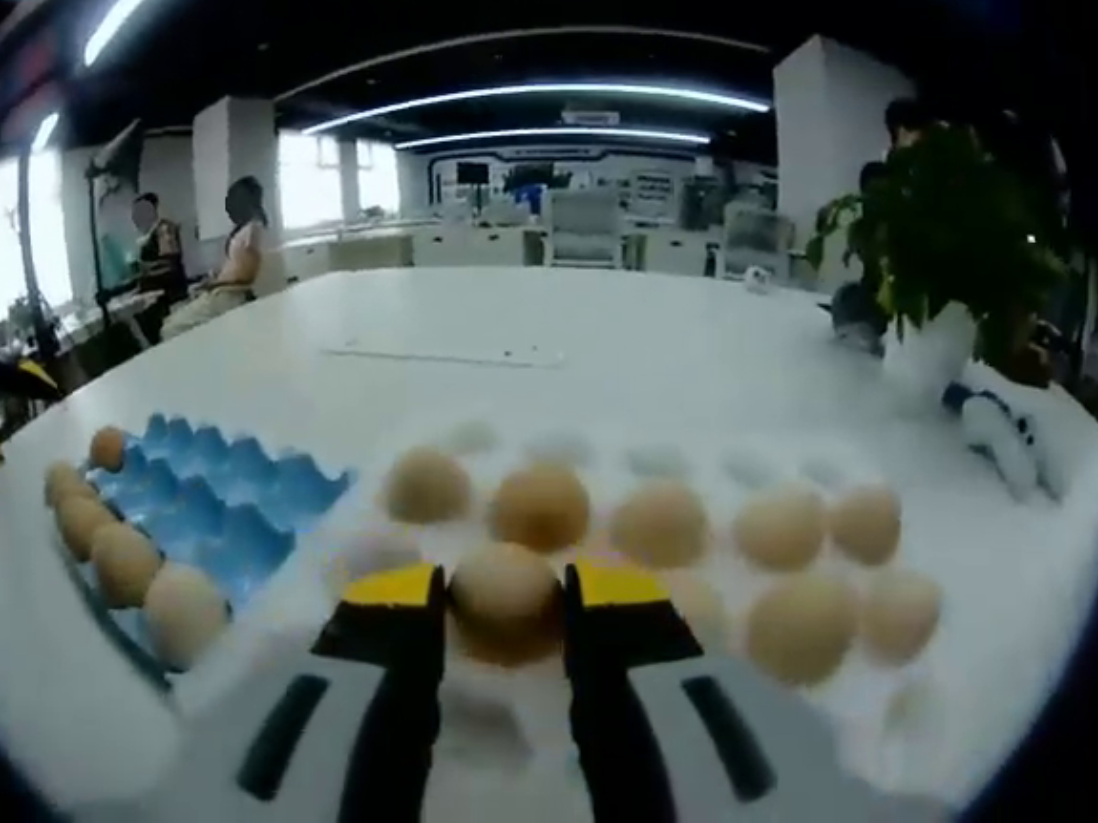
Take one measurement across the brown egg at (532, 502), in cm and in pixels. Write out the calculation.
Actual size ≈ 3.8 cm
Edge pixels: (496, 491), (587, 520)
Size in pixels = √((587 - 496)² + (520 - 491)²) = 96 px
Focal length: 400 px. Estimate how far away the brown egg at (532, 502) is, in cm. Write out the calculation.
Distance from the camera = focal length · actual size / size in pixels = 400 · 3.8 / 96 = 15.8 cm
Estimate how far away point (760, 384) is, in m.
0.33
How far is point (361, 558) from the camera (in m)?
0.14
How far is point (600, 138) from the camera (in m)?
5.49
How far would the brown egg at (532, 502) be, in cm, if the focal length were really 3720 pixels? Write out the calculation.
Distance from the camera = focal length · actual size / size in pixels = 3720 · 3.8 / 96 = 147.2 cm
